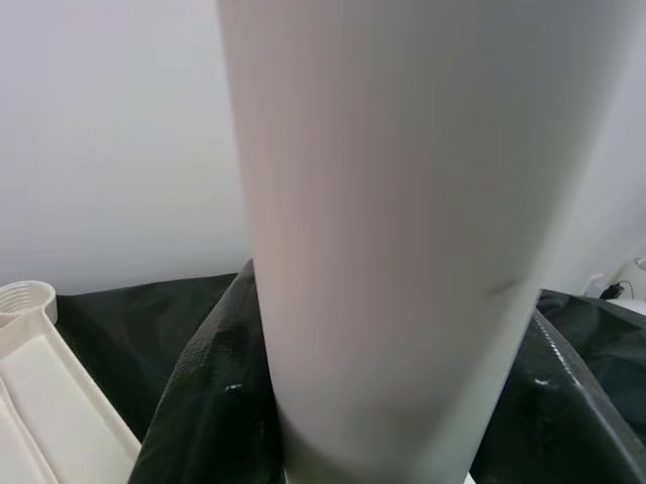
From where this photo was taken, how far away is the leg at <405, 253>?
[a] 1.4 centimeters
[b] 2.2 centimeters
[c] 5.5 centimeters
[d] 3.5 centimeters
[c]

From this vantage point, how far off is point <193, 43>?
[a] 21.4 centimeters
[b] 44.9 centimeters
[b]

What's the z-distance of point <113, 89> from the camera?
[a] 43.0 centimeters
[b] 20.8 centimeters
[a]

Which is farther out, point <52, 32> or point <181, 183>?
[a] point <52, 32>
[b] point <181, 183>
[b]

